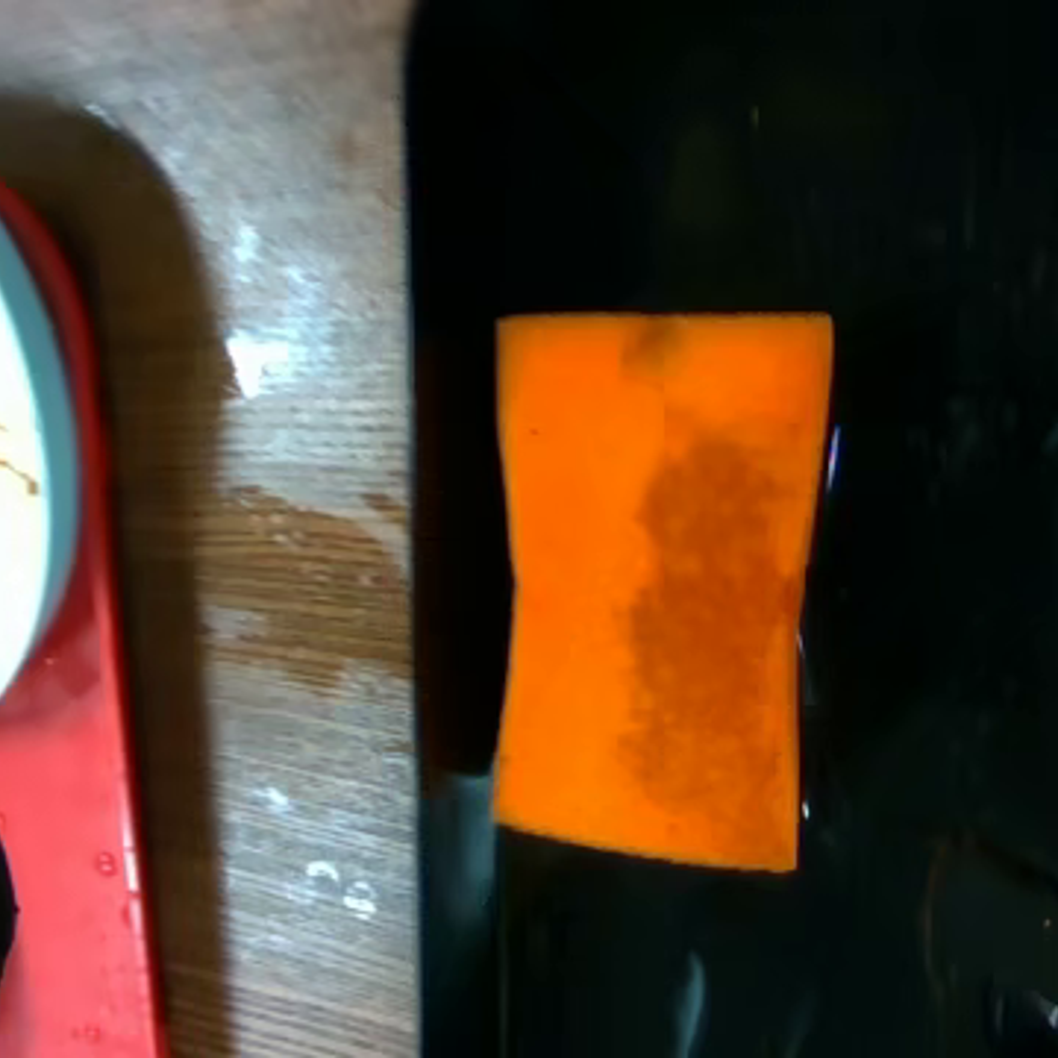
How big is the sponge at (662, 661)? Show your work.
Physical size ≈ 9.4 cm
Opposite edges: (661, 859), (664, 315)
Size in pixels = √((664 − 661)² + (859 − 315)²) = 544 px
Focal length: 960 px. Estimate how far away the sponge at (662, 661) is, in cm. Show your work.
Depth = focal length × physical size ÷ size in pixels = 960 × 9.4 ÷ 544 = 16.6 cm
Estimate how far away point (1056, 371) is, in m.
0.157
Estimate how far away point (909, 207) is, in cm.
16.1
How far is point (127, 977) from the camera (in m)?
0.266
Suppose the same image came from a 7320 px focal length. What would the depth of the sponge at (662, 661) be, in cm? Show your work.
Depth = focal length × physical size ÷ size in pixels = 7320 × 9.4 ÷ 544 = 126.5 cm
